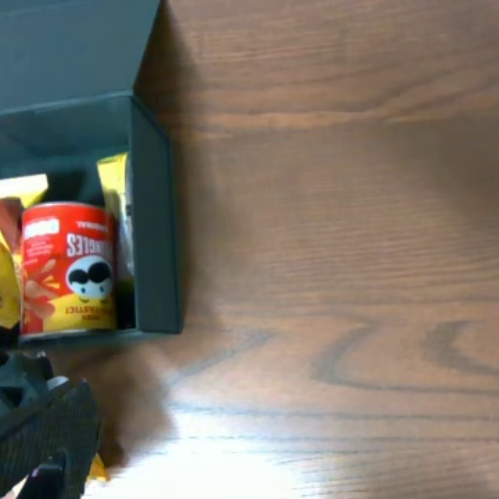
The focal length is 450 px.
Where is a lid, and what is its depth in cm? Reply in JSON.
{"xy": [42, 53], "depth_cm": 38.4}
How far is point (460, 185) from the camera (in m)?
0.39
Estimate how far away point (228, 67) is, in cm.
42.8
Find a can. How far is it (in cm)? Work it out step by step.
Position in the image: (67, 228)
Edges: (68, 203), (68, 333)
Size in the image = 333 − 203 = 130 px
Physical size ≈ 9.7 cm
Distance from the camera = focal length × physical size ÷ size in the image = 450 × 9.7 ÷ 130 = 33.6 cm
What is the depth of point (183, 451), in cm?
35.9
